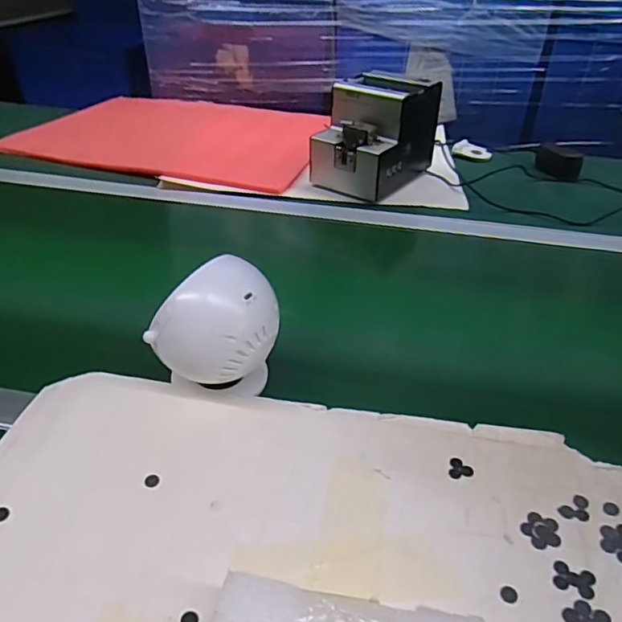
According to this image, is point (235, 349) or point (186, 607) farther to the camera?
point (235, 349)

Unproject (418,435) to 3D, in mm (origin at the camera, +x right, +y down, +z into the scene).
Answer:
(88, 102, 442)

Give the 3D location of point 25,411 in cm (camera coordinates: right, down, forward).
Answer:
(-23.9, 8.4, 45.0)

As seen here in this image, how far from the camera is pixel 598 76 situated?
3.418ft

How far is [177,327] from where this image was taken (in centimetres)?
41.7

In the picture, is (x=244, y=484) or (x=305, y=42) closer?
(x=244, y=484)

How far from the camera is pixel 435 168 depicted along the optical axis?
91.0cm

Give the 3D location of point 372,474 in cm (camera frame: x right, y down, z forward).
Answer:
(4.7, 12.5, 41.2)

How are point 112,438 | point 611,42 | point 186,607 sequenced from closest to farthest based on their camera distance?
point 186,607 → point 112,438 → point 611,42

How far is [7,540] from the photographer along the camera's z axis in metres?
0.36

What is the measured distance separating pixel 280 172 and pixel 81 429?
2.179 feet

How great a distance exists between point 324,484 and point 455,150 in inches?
31.12

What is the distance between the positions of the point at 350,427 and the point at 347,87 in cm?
57.1

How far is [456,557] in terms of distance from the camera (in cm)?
36.0

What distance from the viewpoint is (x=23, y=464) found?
0.41 meters

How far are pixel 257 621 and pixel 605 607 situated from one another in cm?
22.0

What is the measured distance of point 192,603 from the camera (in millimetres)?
331

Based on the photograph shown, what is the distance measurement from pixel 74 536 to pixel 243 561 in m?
0.12

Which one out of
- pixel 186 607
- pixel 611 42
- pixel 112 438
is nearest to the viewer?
pixel 186 607

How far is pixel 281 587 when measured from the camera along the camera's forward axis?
30.5cm

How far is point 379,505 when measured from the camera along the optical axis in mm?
390

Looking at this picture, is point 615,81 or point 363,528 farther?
point 615,81

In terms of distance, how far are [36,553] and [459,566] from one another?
27.9 cm
